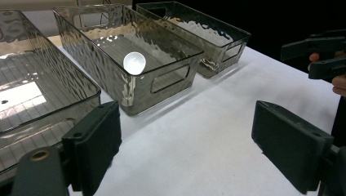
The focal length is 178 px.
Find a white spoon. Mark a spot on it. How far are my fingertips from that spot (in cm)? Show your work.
Where the fingertips would meet: at (187, 109), depth ≈ 11.4 cm
White spoon: at (134, 63), depth ≈ 34.4 cm
Ahead = object depth - fingertip depth = 34.4 - 11.4 = 23.0 cm
Right of the fingertips ≈ -8.5 cm
Down from the fingertips ≈ -7.5 cm
Straight-line distance = sqrt(ahead^2 + right^2 + down^2) = sqrt(23.0^2 + (-8.5)^2 + (-7.5)^2) = 25.6 cm
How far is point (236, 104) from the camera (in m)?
0.338
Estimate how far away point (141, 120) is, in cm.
26.6
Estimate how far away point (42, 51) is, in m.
0.286
